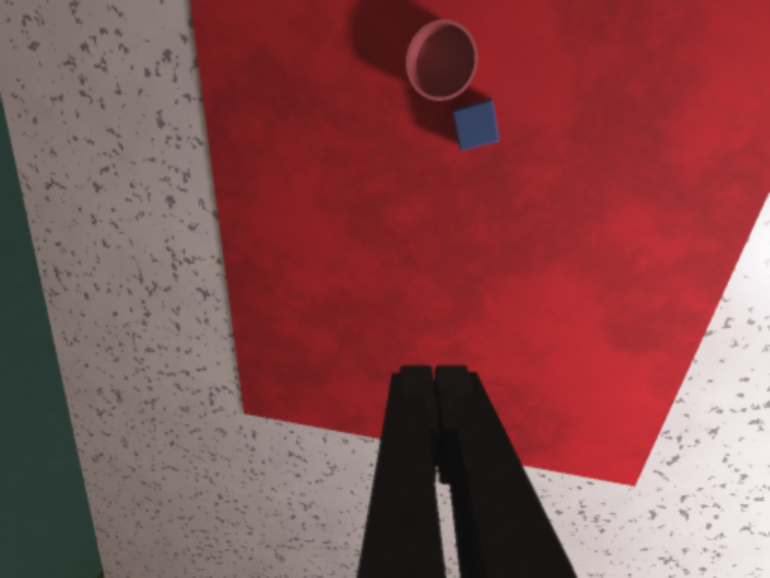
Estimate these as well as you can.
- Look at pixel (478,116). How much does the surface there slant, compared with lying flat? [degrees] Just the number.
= 0
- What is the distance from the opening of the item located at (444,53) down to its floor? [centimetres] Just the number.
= 2
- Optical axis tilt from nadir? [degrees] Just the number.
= 29
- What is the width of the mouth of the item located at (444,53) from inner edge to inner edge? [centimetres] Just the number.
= 3
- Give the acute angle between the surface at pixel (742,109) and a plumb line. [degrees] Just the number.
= 90
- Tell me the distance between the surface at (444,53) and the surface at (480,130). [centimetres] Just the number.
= 5
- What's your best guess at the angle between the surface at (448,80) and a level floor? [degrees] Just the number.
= 1
